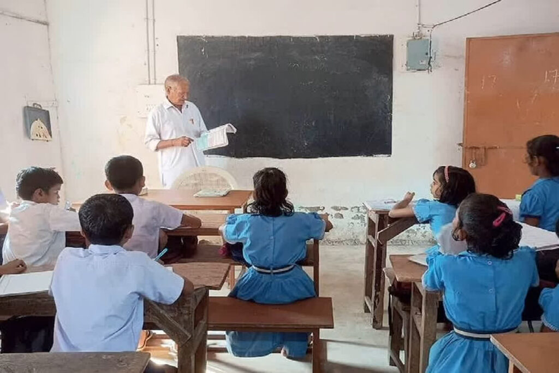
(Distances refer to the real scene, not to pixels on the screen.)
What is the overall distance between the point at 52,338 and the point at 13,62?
3.06 meters

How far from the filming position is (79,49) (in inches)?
201

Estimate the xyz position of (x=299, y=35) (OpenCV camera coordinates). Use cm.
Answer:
(18, -134, 498)

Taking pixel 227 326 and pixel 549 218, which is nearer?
pixel 227 326

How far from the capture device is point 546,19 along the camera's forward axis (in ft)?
15.9

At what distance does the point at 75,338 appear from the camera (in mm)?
1662

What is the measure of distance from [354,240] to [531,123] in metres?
1.87

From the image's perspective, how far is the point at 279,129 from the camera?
16.8 feet

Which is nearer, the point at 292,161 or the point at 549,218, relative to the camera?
the point at 549,218

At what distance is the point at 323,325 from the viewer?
87.0 inches

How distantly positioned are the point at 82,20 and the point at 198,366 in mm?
3894

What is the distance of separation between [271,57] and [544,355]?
4023 millimetres

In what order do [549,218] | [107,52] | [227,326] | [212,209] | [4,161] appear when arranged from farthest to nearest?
1. [107,52]
2. [4,161]
3. [212,209]
4. [549,218]
5. [227,326]

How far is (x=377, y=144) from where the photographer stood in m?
5.13

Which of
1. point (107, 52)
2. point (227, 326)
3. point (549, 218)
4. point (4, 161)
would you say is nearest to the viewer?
point (227, 326)

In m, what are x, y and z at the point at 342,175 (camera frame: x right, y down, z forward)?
(0.58, -0.11, 5.22)

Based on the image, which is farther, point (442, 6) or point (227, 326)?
point (442, 6)

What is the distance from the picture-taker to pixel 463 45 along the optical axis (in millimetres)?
4965

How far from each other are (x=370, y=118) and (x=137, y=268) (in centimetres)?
372

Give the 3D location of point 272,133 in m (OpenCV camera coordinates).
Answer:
(-0.07, -0.49, 5.12)

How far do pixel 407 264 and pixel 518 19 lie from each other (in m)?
3.54

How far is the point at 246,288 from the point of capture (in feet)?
8.23

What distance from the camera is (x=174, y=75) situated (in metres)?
4.49
